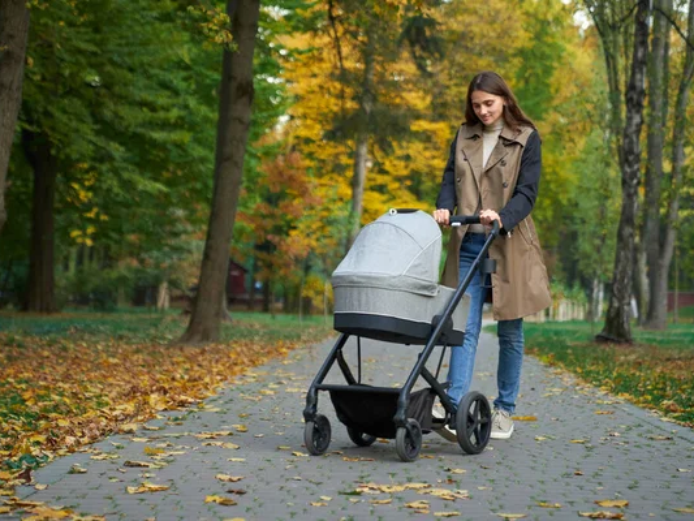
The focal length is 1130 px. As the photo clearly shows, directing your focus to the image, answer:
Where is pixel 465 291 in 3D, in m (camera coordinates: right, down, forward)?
(0.73, 0.19, 6.93)

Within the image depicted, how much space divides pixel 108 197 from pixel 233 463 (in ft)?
73.6

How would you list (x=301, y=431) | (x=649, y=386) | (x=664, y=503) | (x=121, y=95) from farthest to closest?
(x=121, y=95) > (x=649, y=386) > (x=301, y=431) > (x=664, y=503)

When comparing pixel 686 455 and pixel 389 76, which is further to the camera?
pixel 389 76

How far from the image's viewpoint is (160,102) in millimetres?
23182

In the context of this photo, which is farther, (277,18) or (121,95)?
(277,18)

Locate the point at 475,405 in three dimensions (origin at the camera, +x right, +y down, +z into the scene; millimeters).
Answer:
(790, 890, 6923)

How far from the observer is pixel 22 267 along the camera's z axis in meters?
35.3

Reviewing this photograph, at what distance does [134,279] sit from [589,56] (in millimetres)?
22808

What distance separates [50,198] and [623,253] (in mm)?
14707

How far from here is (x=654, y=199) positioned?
30010mm

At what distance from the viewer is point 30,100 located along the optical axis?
1971 cm

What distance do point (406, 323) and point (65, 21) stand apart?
14261 millimetres

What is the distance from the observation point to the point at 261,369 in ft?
46.9

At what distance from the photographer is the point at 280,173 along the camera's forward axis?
1371 inches

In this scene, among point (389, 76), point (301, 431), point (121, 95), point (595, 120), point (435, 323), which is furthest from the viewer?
point (389, 76)

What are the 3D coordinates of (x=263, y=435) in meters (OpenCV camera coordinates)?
(-0.57, 1.20, 7.78)

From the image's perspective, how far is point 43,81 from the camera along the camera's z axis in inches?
802

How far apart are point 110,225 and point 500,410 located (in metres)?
25.0

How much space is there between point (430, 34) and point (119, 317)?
37.9ft

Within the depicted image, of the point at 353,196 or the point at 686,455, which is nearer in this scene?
the point at 686,455

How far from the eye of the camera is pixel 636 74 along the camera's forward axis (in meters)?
19.8

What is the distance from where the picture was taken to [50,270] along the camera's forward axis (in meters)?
29.1
